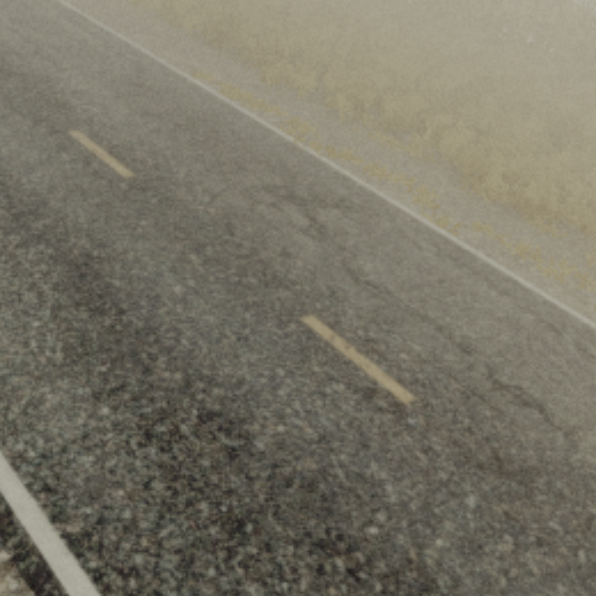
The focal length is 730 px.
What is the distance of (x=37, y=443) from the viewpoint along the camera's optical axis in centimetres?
574

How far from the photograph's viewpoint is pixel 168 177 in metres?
10.0

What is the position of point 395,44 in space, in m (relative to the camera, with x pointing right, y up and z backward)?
(2.43, 6.48, -19.54)

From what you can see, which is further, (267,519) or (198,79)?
(198,79)

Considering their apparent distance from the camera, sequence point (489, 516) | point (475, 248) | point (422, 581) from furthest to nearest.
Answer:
1. point (475, 248)
2. point (489, 516)
3. point (422, 581)

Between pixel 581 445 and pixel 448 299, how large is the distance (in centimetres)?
250

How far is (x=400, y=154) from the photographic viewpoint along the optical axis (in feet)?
44.7

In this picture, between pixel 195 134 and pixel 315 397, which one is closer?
pixel 315 397

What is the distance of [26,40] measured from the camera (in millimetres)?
13429

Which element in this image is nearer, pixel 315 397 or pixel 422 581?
pixel 422 581

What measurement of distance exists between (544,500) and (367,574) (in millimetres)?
1958

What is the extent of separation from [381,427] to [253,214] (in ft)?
13.0

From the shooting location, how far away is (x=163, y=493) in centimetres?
559

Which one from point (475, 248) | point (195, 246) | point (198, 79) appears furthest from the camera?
point (198, 79)

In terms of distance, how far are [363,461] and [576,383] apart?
313cm

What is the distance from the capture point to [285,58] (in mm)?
16363

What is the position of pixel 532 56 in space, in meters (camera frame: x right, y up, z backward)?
(6.67, 6.91, -22.15)

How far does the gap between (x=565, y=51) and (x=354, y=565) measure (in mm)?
20811

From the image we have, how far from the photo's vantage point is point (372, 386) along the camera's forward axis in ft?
23.8

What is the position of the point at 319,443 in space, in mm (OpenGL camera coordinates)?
(171, -1290, -6409)

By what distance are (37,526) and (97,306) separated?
270cm

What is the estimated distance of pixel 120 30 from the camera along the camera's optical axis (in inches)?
630

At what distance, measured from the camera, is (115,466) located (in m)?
5.71
